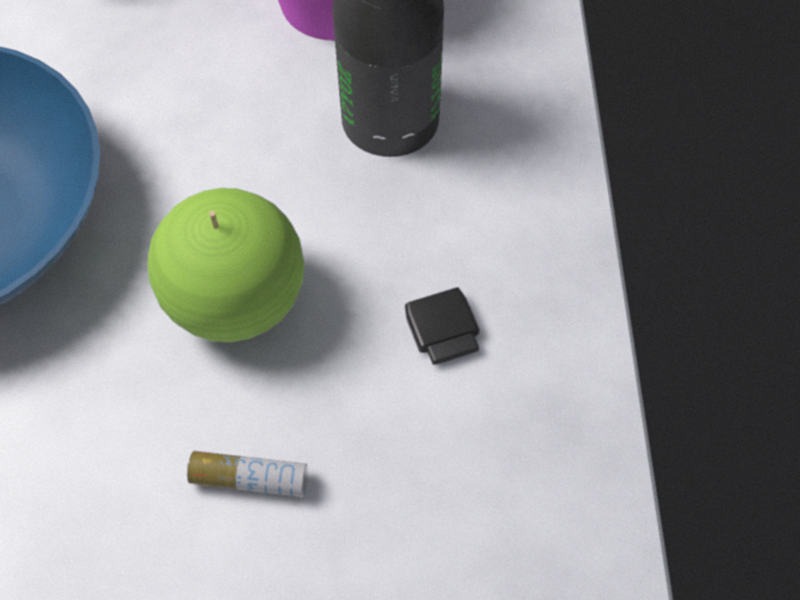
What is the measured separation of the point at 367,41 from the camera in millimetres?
482

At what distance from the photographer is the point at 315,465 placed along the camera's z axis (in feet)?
1.552

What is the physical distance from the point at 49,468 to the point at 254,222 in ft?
0.462

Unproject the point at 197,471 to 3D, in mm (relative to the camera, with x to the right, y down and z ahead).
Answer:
(-86, 73, 458)

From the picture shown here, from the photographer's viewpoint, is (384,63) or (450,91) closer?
(384,63)

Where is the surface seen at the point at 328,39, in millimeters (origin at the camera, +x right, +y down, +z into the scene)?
(-39, -142, 590)

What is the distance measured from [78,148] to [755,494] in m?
1.016

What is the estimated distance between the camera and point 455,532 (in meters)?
0.458

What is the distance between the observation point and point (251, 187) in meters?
0.544

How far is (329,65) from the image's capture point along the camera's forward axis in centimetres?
58.2

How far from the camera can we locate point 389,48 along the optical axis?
48.2 centimetres

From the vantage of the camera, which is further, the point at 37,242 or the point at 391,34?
the point at 37,242

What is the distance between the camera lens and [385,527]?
46.0cm

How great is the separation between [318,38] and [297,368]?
0.198 meters

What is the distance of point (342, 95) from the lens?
0.532 m

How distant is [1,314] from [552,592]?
0.928ft

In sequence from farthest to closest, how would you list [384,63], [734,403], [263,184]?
[734,403] > [263,184] > [384,63]
